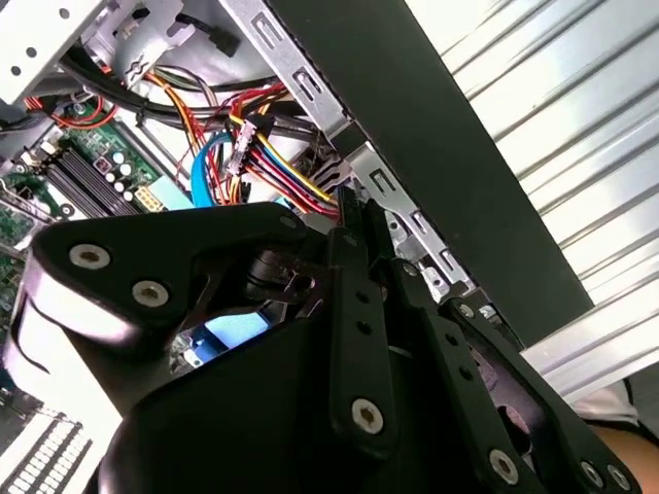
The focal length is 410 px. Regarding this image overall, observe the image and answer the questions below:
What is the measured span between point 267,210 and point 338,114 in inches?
2.30

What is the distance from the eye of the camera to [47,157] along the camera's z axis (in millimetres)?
301

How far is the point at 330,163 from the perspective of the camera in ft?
0.93

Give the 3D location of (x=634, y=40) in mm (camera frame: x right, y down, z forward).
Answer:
(224, -150, 295)

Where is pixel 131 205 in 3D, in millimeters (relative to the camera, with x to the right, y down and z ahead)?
(-158, -32, 324)

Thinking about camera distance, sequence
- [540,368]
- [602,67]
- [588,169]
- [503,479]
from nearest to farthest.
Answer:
[503,479], [602,67], [588,169], [540,368]

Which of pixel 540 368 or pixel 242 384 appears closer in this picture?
pixel 242 384

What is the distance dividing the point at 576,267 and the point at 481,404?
0.35 m

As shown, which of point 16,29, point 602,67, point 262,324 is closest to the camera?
point 16,29

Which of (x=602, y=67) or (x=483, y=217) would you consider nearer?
(x=483, y=217)

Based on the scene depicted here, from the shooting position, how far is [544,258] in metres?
0.17

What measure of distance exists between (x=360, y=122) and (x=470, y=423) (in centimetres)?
10.9

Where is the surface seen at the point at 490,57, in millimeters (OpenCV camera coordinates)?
(121, -140, 300)

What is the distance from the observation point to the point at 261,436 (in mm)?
62

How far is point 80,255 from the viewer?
7.0 centimetres

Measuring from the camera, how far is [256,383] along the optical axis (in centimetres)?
7.0

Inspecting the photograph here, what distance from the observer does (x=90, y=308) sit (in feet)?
0.21

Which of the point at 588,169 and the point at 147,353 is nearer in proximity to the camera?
the point at 147,353

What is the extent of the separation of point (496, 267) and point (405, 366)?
10.1 cm

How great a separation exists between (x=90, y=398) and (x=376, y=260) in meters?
0.09

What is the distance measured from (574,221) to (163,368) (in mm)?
375

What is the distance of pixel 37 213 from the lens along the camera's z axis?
328 mm

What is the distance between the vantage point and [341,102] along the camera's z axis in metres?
0.15
